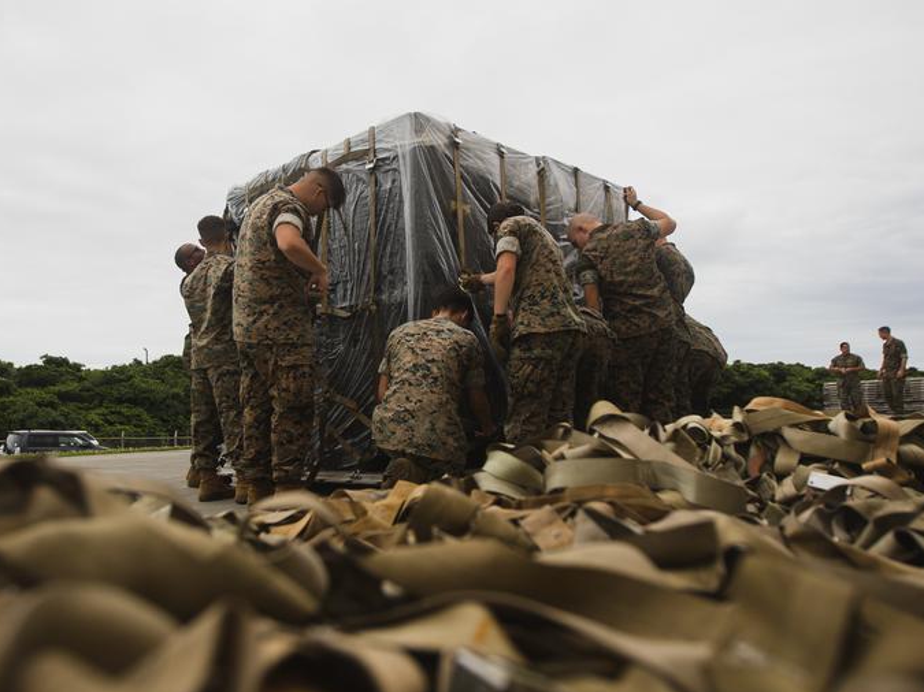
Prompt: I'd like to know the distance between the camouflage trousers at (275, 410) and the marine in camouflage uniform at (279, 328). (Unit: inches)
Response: 18 inches

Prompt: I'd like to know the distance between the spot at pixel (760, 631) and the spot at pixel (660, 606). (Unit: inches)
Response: 7 inches

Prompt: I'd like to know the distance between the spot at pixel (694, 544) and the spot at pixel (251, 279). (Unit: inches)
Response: 126 inches

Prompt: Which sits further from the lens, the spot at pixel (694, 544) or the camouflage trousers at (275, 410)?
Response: the camouflage trousers at (275, 410)

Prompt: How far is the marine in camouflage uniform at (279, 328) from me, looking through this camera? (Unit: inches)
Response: 169 inches

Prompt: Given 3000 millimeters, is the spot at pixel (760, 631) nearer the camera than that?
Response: yes

